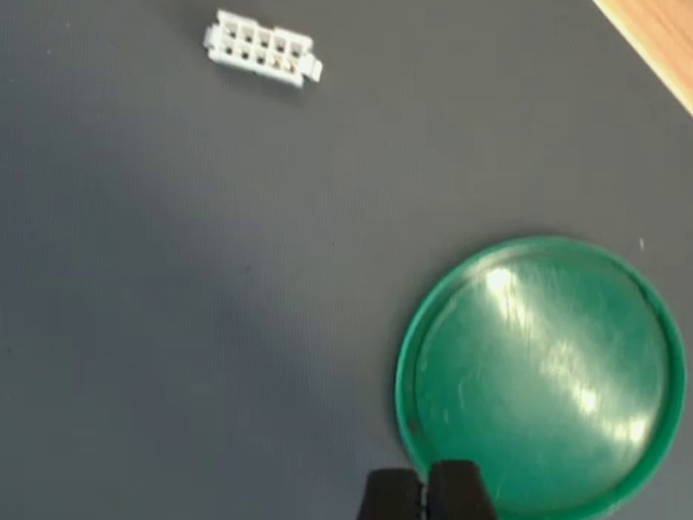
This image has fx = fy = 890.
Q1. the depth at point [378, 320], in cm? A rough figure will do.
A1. 27

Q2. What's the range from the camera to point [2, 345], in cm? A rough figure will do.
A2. 26

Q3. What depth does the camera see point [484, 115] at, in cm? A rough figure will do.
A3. 26

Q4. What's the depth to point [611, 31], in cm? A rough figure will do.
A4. 26

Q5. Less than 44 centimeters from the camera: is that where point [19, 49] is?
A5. yes

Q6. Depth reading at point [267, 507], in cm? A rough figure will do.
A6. 27

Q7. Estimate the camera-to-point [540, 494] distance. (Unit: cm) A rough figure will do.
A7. 27

